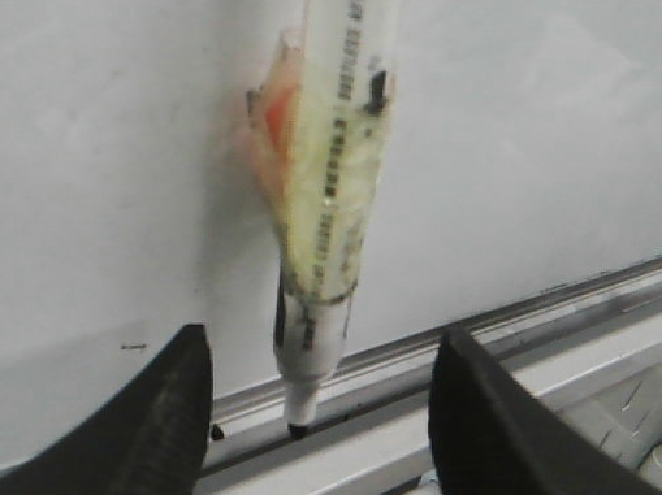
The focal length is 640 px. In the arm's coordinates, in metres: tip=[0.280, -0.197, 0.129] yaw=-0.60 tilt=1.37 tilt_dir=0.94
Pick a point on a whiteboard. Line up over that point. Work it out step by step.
Whiteboard: at (90, 39)
Going straight down, the gripper lands at: (325, 370)
Error right in the picture ≈ -0.042 m
Error up in the picture ≈ 0.004 m
Picture right, in the arm's axes = (cos(yaw), sin(yaw)) = (cos(-0.60), sin(-0.60)) = (0.825, -0.565)
Picture up, in the arm's axes = (-sin(yaw), cos(yaw)) = (0.565, 0.825)
Move = error right × picture right + error up × picture up = -0.042 × (0.825, -0.565) + 0.004 × (0.565, 0.825) = (-0.032, 0.027) m
Target = tip + move = (0.280, -0.197) + (-0.032, 0.027) = (0.248, -0.170) m
Length of the move = √((-0.032)² + 0.027²) = 0.042 m
Already lined up (within 0.02 m)? 0.042 ≥ 0.02, so no
